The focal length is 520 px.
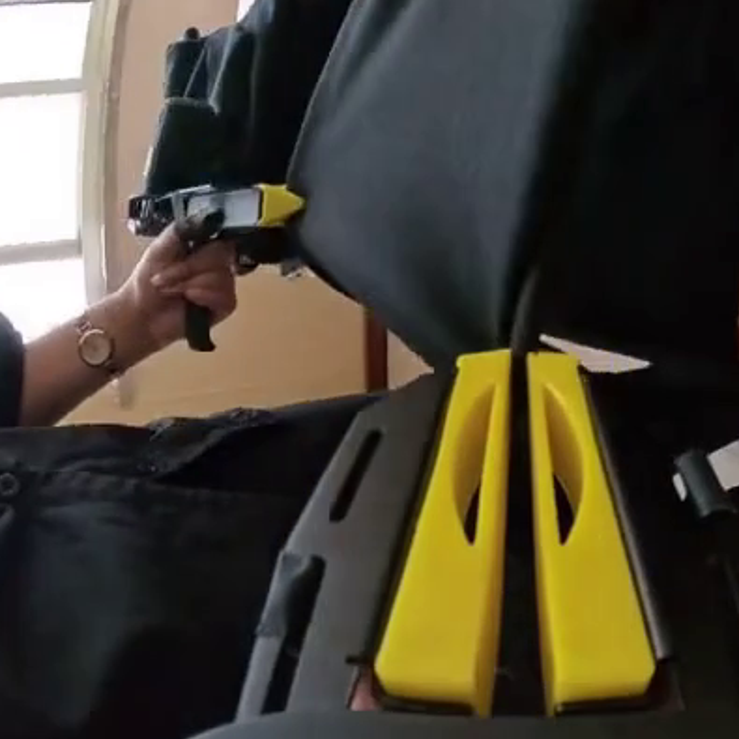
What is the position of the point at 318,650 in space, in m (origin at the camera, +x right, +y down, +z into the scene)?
(-0.008, 0.037, 0.065)

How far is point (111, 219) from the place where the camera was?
4.659 ft

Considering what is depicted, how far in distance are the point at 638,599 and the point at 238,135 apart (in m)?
0.53

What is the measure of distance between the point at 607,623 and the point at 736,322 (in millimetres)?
188

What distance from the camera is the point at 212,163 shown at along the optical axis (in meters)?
0.48

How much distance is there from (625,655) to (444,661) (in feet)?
0.08

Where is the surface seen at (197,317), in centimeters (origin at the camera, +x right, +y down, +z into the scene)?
(-14.2, -4.2, 42.9)

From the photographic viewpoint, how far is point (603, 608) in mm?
61

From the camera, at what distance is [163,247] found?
41.1cm

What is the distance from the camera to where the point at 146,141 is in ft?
4.51

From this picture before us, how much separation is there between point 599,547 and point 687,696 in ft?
0.08

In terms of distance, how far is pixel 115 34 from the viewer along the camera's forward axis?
49.61 inches

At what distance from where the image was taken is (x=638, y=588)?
6.3 cm

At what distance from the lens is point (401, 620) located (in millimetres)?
66

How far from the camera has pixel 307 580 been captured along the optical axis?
76 mm

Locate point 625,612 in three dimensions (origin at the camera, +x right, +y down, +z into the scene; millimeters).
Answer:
(33, 33, 60)
